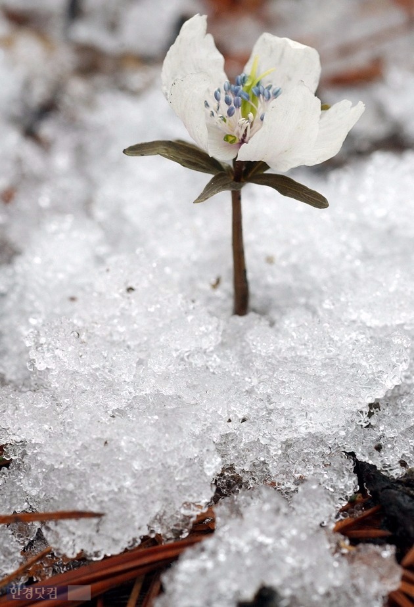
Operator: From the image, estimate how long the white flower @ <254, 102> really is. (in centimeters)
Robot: Best guess, 2.0 cm.
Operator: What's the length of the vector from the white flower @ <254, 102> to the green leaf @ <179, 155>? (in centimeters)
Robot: That's roughly 1.0 cm.
